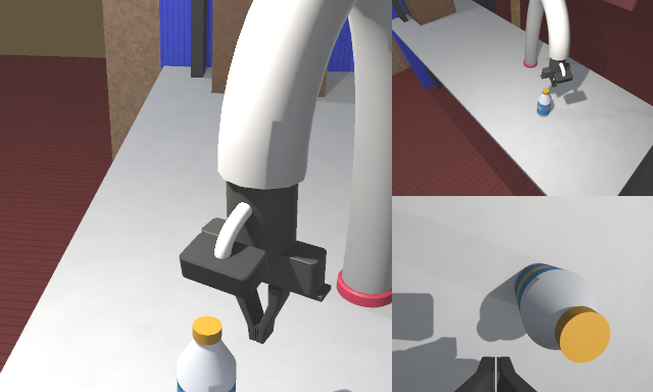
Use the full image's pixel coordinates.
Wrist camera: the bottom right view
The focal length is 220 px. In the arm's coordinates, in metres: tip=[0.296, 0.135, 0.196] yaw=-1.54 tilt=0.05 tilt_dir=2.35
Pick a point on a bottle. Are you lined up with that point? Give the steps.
Bottle: at (552, 301)
Spot straight below the gripper: (500, 306)
Error right in the picture ~ 0.035 m
Error up in the picture ~ 0.039 m
Picture right, in the arm's axes = (cos(yaw), sin(yaw)) = (cos(-1.54), sin(-1.54)) = (0.031, -1.000)
Picture up, in the arm's axes = (-sin(yaw), cos(yaw)) = (1.000, 0.031)
Move = error right * picture right + error up * picture up = 0.035 * (0.031, -1.000) + 0.039 * (1.000, 0.031) = (0.040, -0.034) m
Goal = tip + move = (0.296, 0.135) + (0.040, -0.034) = (0.336, 0.101) m
Length of the move = sqrt(0.040**2 + (-0.034)**2) = 0.052 m
Lined up (within 0.02 m)? 0.052 >= 0.02, so no
